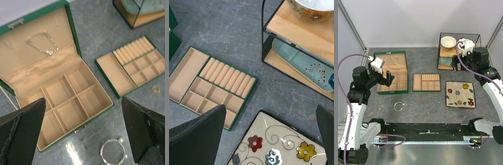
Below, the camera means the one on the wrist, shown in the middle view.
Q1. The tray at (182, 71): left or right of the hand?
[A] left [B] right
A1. [A] left

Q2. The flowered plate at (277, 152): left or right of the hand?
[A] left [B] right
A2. [B] right

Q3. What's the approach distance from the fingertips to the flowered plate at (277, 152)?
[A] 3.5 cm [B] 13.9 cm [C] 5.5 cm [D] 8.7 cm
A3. [C] 5.5 cm

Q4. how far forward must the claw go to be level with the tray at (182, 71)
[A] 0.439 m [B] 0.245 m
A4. [B] 0.245 m

